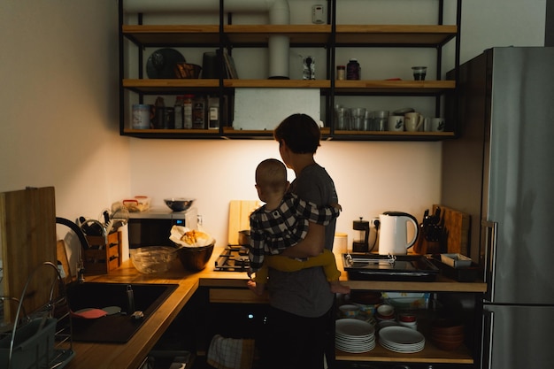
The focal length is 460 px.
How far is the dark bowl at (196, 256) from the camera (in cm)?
245.9
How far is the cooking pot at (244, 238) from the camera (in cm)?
292.0
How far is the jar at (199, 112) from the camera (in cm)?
271.3
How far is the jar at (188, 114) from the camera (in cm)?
271.3
